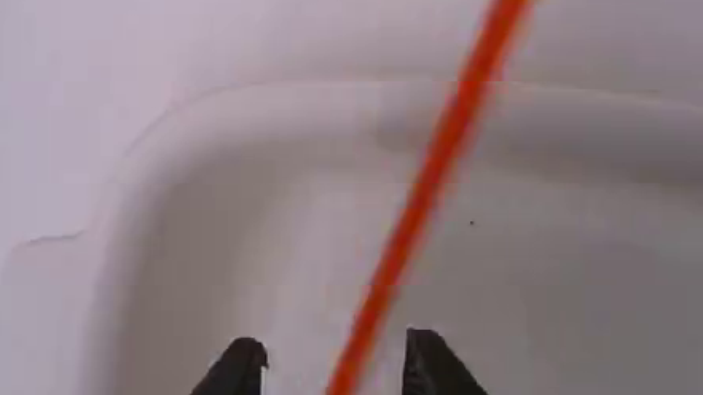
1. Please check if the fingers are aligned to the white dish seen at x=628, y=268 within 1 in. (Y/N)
N
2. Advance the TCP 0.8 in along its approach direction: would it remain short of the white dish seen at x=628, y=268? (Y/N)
Y
